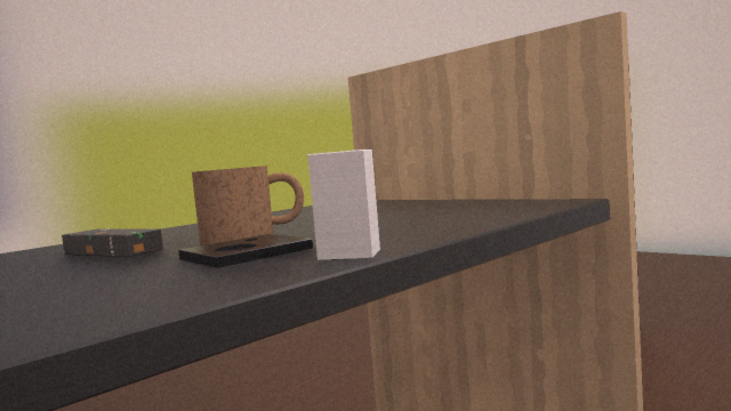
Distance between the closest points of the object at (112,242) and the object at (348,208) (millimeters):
225
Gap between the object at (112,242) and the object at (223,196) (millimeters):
40
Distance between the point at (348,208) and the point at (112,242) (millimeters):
293
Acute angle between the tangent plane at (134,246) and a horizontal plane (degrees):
90
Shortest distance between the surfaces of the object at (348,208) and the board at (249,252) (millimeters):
37
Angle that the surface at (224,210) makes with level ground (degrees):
90
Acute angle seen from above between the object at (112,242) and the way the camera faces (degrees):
58
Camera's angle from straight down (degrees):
85
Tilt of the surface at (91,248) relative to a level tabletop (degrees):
90
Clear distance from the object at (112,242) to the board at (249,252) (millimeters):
82
